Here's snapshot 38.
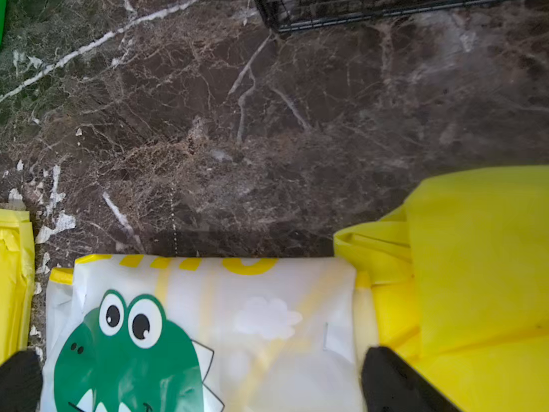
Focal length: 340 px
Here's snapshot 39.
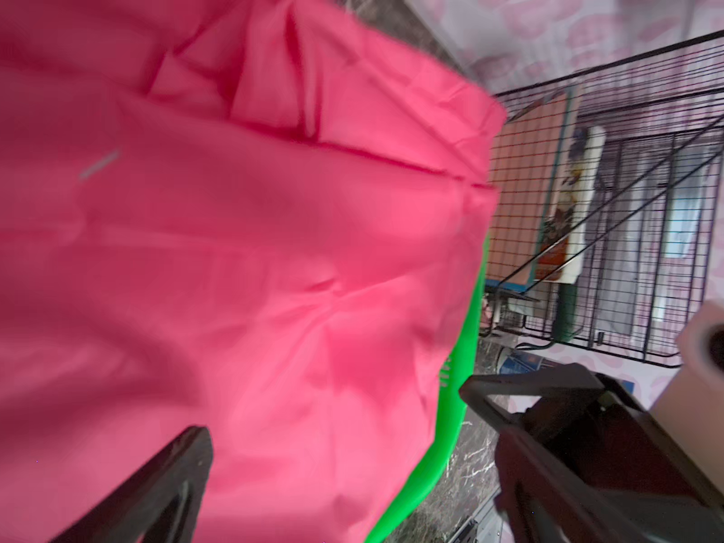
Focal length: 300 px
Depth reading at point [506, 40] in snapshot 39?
384 mm.
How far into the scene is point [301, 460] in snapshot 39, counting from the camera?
166 mm.
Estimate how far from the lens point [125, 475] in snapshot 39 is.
120 mm.
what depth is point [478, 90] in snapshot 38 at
202 mm.
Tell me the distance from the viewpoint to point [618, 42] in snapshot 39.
380 mm.
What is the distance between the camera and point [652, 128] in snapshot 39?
424 mm.
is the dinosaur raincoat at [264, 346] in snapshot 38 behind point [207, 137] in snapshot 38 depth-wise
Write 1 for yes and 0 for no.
0
